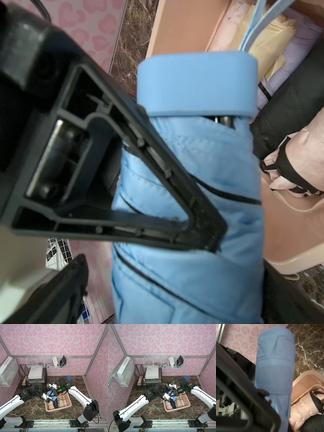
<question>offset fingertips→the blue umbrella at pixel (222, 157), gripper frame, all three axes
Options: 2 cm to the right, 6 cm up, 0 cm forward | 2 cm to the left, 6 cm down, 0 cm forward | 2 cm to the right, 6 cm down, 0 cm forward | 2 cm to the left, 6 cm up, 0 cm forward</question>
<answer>2 cm to the right, 6 cm up, 0 cm forward</answer>
